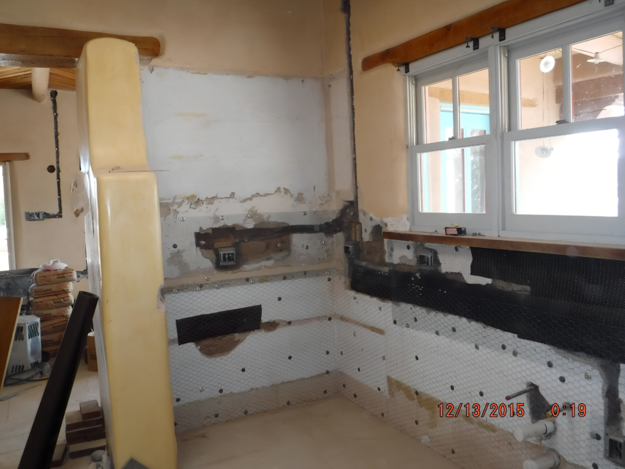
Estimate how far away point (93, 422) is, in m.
3.250
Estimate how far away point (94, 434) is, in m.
3.227
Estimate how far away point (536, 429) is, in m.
2.151
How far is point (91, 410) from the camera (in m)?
3.338
